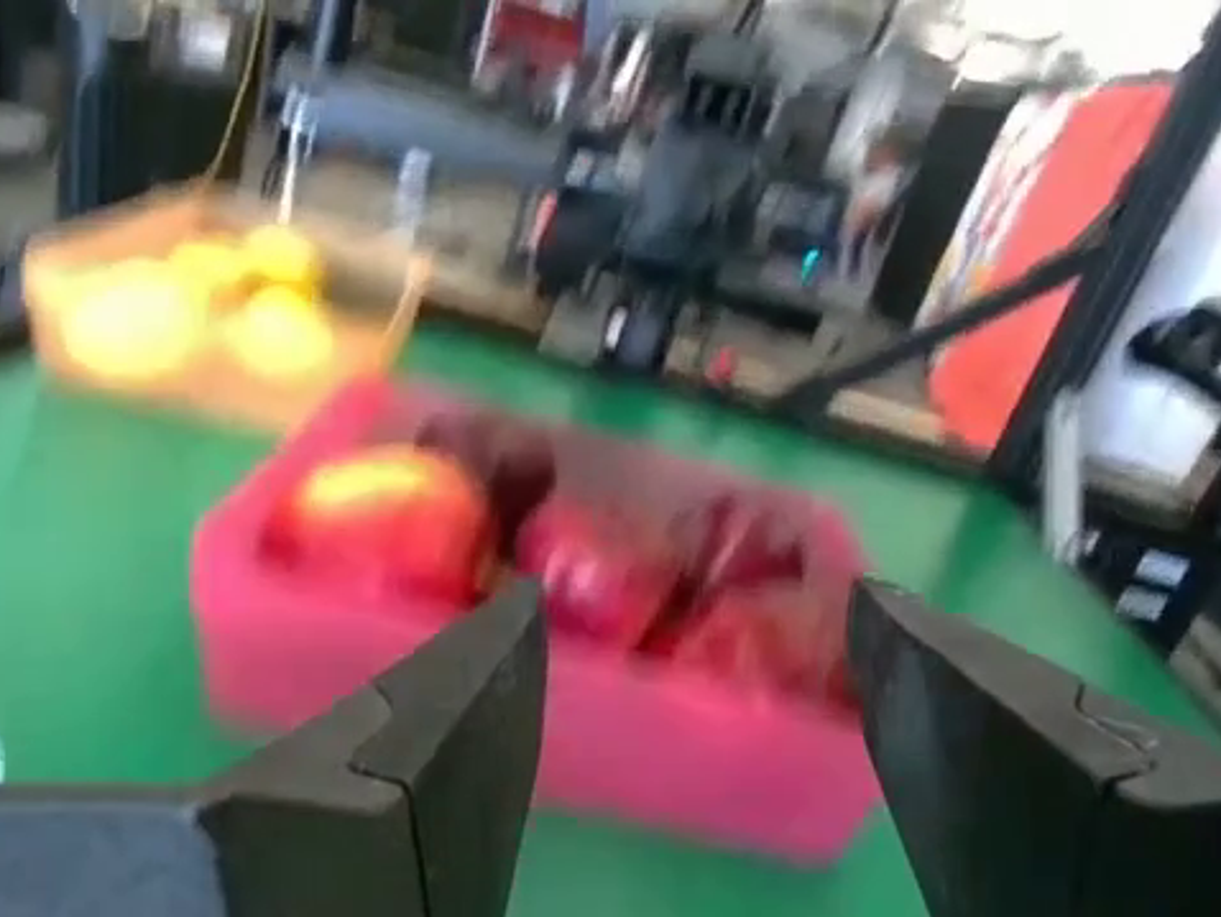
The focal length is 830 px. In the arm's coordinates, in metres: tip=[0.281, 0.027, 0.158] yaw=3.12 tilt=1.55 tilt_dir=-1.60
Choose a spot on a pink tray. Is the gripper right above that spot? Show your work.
Pink tray: at (701, 762)
Going straight down, the gripper lands: below the image
Gap right in the image ≈ 0.050 m
Gap up in the image ≈ 0.124 m
Image right, in the arm's axes = (cos(yaw), sin(yaw)) = (cos(3.12), sin(3.12)) = (-1.000, 0.022)
Image up, in the arm's axes = (-sin(yaw), cos(yaw)) = (-0.022, -1.000)
Move = gap right * image right + gap up * image up = 0.050 * (-1.000, 0.022) + 0.124 * (-0.022, -1.000) = (-0.053, -0.123) m
Goal = tip + move = (0.281, 0.027) + (-0.053, -0.123) = (0.228, -0.096) m
Distance to move = sqrt((-0.053)^2 + (-0.123)^2) = 0.134 m
Lined up (within 0.02 m)? 0.134 >= 0.02, so no
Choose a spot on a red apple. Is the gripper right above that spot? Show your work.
Red apple: at (381, 524)
Going straight down, the gripper lands: below the image
Gap right in the image ≈ -0.075 m
Gap up in the image ≈ 0.171 m
Image right, in the arm's axes = (cos(yaw), sin(yaw)) = (cos(3.12), sin(3.12)) = (-1.000, 0.022)
Image up, in the arm's axes = (-sin(yaw), cos(yaw)) = (-0.022, -1.000)
Move = gap right * image right + gap up * image up = -0.075 * (-1.000, 0.022) + 0.171 * (-0.022, -1.000) = (0.071, -0.173) m
Goal = tip + move = (0.281, 0.027) + (0.071, -0.173) = (0.352, -0.146) m
Distance to move = sqrt(0.071^2 + (-0.173)^2) = 0.187 m
Lined up (within 0.02 m)? 0.187 >= 0.02, so no
